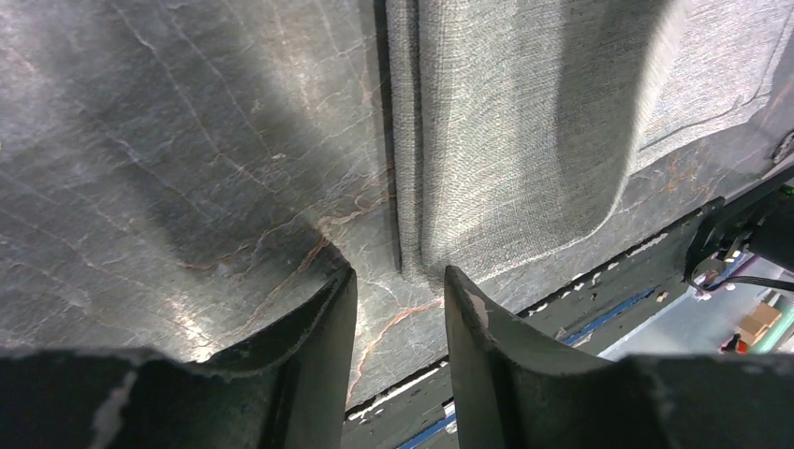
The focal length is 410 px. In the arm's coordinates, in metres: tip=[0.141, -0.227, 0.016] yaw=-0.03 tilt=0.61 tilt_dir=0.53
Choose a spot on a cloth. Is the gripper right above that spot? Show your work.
Cloth: pixel (552, 91)
Going straight down, the gripper lands at: (383, 260)
Offset right in the picture ≈ 0.071 m
Offset up in the picture ≈ 0.056 m
Picture right, in the arm's axes = (cos(yaw), sin(yaw)) = (cos(-0.03), sin(-0.03)) = (1.000, -0.030)
Picture up, in the arm's axes = (-sin(yaw), cos(yaw)) = (0.030, 1.000)
Move = offset right × picture right + offset up × picture up = 0.071 × (1.000, -0.030) + 0.056 × (0.030, 1.000) = (0.073, 0.054) m
Target = tip + move = (0.141, -0.227) + (0.073, 0.054) = (0.214, -0.173) m
Distance to move = √(0.073² + 0.054²) = 0.091 m
Lined up (within 0.02 m)? 0.091 ≥ 0.02, so no
